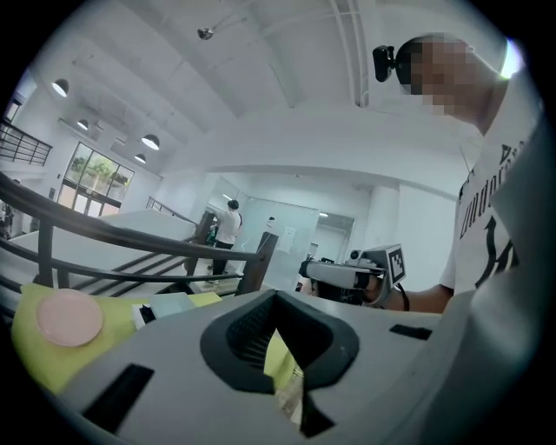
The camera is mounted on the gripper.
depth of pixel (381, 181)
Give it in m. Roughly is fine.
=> 1.23
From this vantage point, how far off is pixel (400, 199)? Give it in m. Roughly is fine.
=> 1.07
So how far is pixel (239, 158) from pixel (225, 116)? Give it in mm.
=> 2006
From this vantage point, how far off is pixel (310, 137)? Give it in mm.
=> 1653
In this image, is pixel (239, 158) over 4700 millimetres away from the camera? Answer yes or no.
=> No
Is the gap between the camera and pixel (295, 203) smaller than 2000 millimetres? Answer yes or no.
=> No
